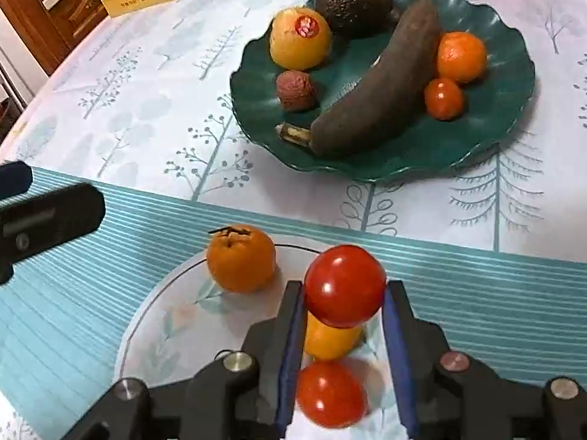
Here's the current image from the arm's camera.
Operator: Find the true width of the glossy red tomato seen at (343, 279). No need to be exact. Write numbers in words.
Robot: Three centimetres
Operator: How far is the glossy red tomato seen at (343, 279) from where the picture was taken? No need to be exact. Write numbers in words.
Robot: Eleven centimetres
